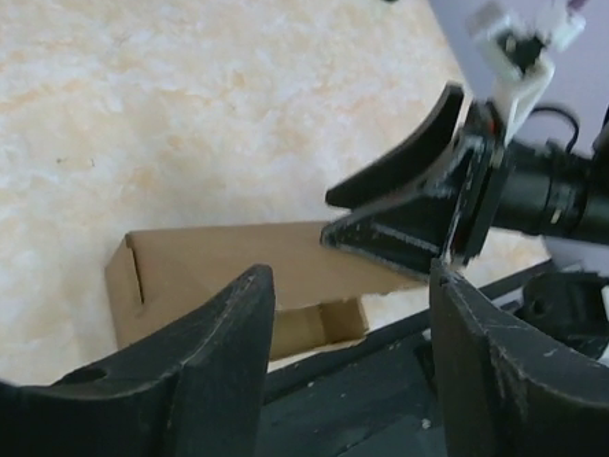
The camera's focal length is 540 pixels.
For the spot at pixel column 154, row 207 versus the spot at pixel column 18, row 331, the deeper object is the spot at pixel column 154, row 207.
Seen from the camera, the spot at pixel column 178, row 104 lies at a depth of 48 centimetres.
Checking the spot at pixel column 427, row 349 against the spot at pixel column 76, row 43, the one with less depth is the spot at pixel column 76, row 43.
